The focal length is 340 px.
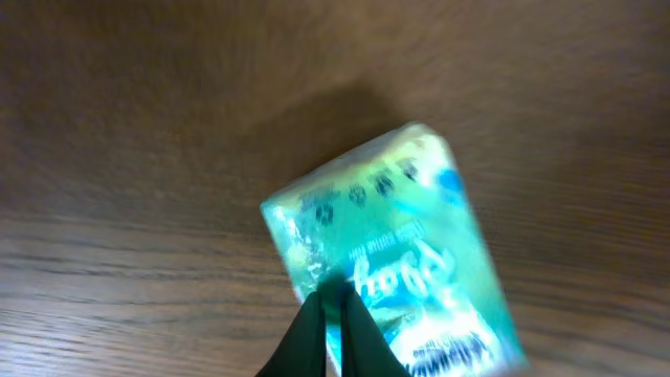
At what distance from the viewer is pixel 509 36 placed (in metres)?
0.11

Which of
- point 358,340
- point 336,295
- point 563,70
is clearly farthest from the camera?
point 563,70

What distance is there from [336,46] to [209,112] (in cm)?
4.6

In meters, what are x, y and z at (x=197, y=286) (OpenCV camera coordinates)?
(-0.048, 0.033, 0.116)

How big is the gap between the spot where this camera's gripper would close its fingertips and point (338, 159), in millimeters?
45

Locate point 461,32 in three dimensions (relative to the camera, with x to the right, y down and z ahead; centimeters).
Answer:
(4.1, -5.1, 11.0)

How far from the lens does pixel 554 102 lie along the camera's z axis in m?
0.11

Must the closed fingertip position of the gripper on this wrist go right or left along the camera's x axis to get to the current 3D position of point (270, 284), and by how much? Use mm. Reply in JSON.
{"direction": "left", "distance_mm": 22}

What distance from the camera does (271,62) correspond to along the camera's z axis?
4.28 inches

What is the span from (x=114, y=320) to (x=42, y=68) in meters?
0.09

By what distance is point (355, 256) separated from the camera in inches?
3.64

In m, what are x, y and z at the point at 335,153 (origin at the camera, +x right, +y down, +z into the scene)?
(0.000, -0.012, 0.113)

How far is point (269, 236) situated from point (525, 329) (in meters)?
0.10

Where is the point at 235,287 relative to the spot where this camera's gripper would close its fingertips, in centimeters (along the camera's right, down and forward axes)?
(-3.4, 0.0, 2.1)

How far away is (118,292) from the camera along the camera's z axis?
0.377ft

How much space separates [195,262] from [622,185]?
0.15m

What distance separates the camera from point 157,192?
112 millimetres

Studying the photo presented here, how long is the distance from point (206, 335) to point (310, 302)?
5.7cm

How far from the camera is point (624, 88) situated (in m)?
0.12

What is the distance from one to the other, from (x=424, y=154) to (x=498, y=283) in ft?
0.20

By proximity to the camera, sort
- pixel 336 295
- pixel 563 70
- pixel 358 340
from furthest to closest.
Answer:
pixel 563 70 > pixel 336 295 > pixel 358 340

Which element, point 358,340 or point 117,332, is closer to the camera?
point 358,340

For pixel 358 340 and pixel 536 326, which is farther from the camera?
pixel 536 326

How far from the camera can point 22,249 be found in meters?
0.11

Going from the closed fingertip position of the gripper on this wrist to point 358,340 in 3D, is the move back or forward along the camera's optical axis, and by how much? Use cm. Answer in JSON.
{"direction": "back", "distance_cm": 3.0}

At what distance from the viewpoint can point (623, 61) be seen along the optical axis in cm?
11.4
